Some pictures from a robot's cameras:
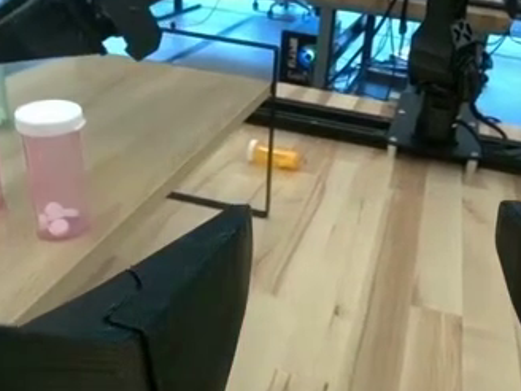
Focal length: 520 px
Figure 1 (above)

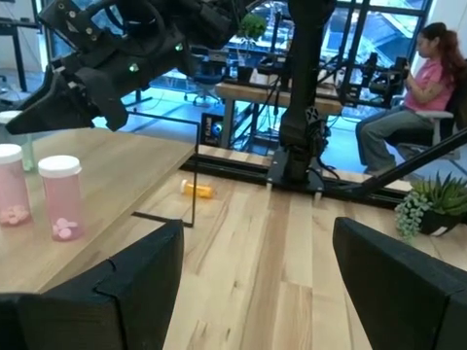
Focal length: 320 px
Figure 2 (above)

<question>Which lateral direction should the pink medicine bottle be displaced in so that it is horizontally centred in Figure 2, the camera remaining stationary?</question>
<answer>right</answer>
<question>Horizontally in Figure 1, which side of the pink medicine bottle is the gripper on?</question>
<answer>right</answer>
